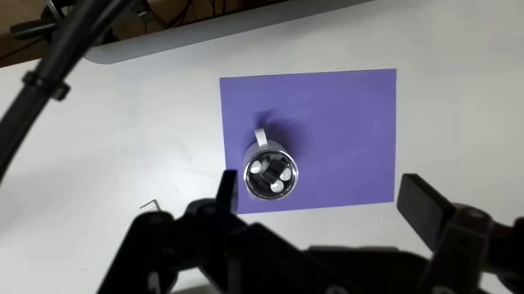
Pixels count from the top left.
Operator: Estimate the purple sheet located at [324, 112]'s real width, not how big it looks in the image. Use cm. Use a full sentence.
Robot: The true width of the purple sheet located at [324, 112] is 32.6 cm.
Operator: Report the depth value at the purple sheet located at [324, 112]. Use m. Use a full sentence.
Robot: From where the picture was taken, the purple sheet located at [324, 112] is about 0.558 m away.
